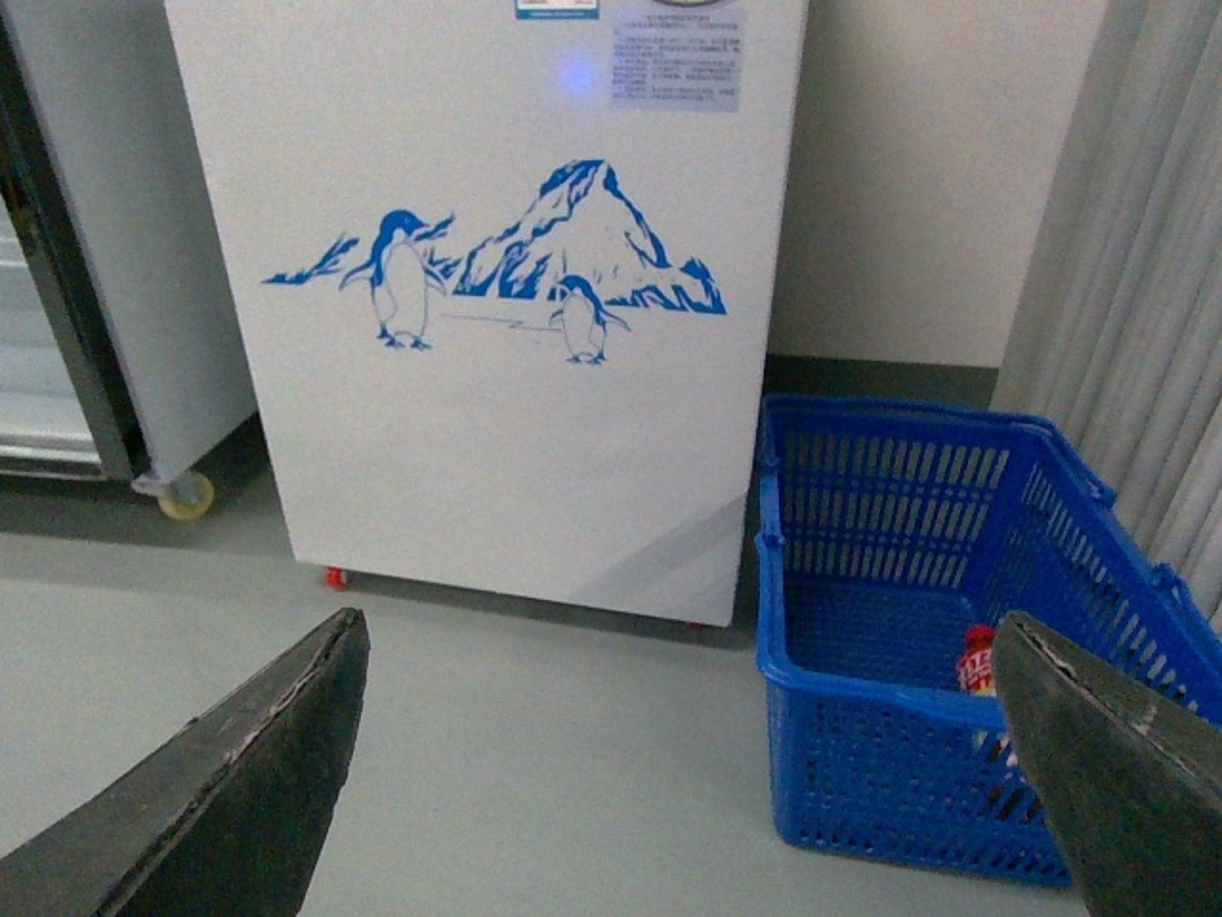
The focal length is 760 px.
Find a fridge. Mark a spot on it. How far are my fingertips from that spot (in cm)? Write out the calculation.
Where the fingertips would meet: at (671, 638), depth ≈ 10.0 cm
Fridge: at (514, 381), depth ≈ 71.7 cm
Ahead = object depth - fingertip depth = 71.7 - 10.0 = 61.7 cm
Right of the fingertips ≈ -9.9 cm
Down from the fingertips ≈ -10.4 cm
Total distance = sqrt(ahead^2 + right^2 + down^2) = sqrt(61.7^2 + (-9.9)^2 + (-10.4)^2) = 63.3 cm
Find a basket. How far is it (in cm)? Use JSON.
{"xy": [898, 765], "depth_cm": 57.5}
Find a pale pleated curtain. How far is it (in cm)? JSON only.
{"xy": [1148, 247], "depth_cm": 74.8}
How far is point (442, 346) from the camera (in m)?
0.713
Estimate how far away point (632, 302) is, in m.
0.659
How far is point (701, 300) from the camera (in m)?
0.648
